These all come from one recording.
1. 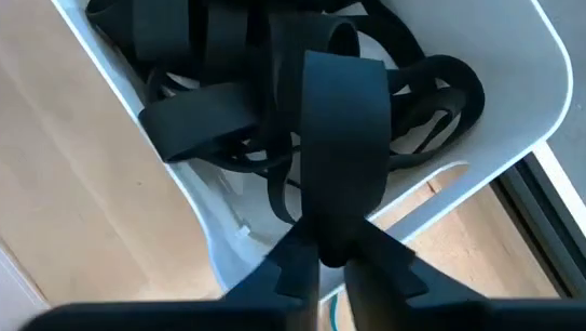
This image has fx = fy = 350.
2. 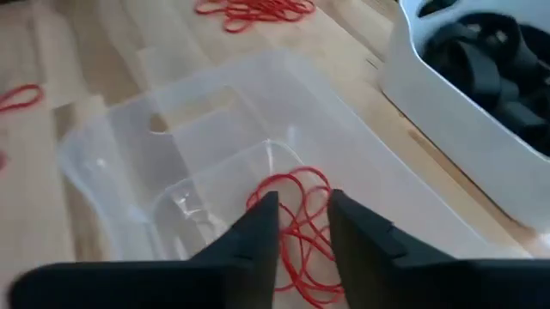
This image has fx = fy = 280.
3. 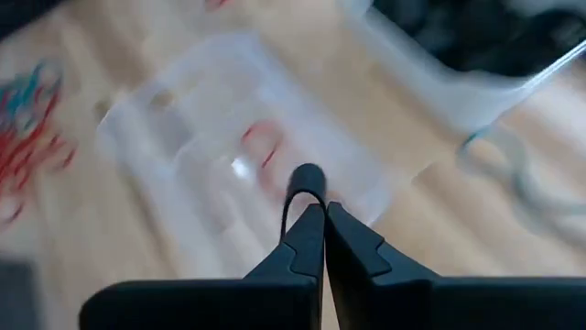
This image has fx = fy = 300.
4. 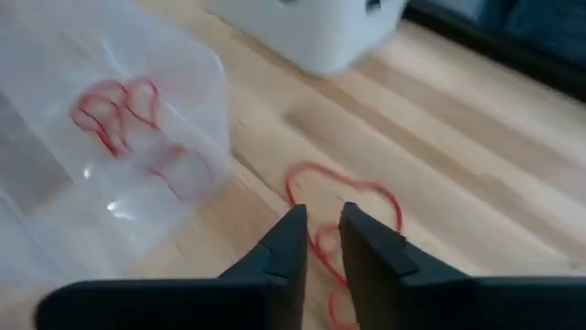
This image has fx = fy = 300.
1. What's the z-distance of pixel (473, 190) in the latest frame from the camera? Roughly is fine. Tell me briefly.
Its depth is about 204mm.
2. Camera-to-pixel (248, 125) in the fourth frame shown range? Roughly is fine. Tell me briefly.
Approximately 230mm.
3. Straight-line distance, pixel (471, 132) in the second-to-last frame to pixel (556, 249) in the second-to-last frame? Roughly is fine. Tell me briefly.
Estimated: 104mm.
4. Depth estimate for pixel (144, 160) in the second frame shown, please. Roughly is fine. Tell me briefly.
The depth is 223mm.
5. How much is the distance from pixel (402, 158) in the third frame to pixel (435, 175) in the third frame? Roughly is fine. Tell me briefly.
roughly 30mm
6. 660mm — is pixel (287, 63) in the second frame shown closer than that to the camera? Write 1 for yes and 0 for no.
1
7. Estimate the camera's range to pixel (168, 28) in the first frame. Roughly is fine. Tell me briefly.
Its depth is about 129mm.
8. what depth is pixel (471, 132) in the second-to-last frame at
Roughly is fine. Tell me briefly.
That's 253mm.
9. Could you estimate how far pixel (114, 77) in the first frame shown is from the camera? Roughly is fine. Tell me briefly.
Maybe 131mm.
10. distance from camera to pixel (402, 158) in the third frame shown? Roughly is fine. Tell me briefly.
It's 257mm away.
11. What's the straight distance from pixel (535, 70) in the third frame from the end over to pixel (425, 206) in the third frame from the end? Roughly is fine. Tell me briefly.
Roughly 127mm.
